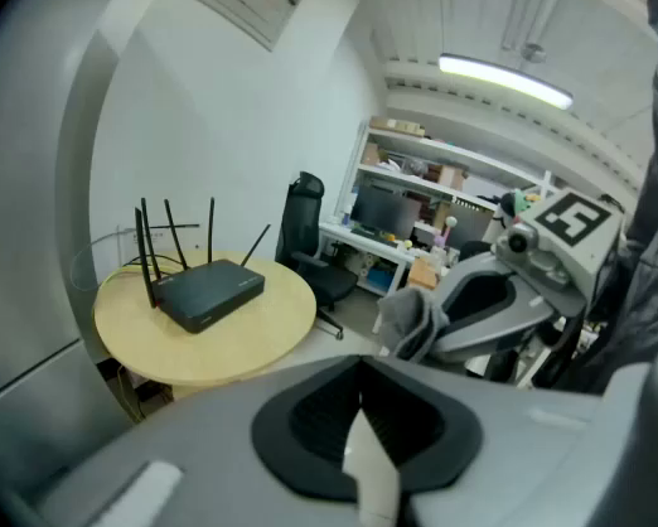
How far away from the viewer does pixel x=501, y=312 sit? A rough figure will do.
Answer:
4 in.
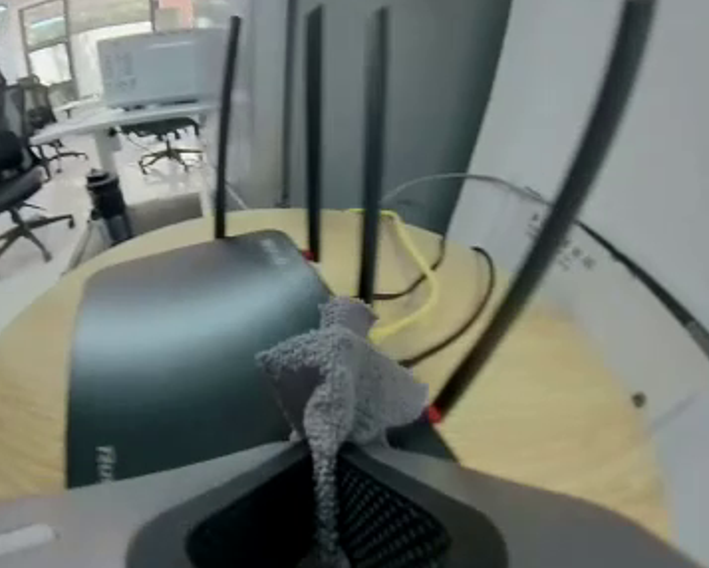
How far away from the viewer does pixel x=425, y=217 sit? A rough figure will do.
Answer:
27 in.
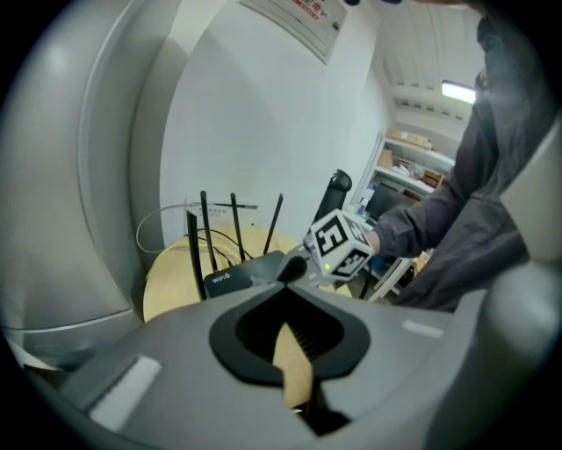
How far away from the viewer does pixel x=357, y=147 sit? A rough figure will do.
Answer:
43 in.
